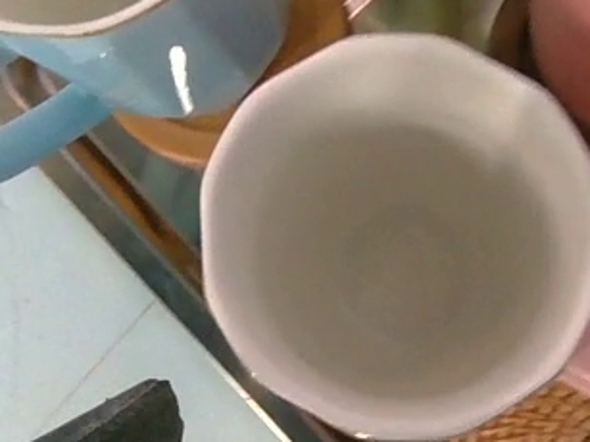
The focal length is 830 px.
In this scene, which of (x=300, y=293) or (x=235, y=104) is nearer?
(x=300, y=293)

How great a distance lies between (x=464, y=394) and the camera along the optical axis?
164 millimetres

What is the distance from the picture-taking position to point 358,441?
0.910 ft

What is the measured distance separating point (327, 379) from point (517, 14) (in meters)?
0.171

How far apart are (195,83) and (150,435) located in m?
0.122

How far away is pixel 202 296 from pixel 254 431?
0.162 ft

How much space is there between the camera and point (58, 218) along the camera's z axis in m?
0.306

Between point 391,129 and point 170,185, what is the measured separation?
125mm

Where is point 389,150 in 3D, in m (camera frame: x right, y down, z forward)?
(0.024, -0.017, 0.205)

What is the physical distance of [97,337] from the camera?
297mm

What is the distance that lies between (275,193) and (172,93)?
5.9 centimetres

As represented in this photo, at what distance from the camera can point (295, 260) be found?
20.8 cm

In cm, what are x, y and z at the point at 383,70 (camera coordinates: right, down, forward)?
(1.9, -3.1, 17.6)

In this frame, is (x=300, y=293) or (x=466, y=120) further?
(x=300, y=293)

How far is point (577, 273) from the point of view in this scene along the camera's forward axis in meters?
0.163

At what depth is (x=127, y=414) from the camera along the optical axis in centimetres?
12.8

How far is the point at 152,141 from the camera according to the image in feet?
0.973

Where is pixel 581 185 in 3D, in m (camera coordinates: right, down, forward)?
(0.058, -0.007, 0.161)

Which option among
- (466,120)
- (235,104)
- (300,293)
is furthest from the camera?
(235,104)

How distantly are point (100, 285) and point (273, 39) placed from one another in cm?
10.8

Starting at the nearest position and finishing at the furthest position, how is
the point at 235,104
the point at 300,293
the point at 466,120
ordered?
the point at 466,120 < the point at 300,293 < the point at 235,104

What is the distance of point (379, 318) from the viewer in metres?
0.273

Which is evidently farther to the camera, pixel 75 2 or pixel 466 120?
pixel 75 2
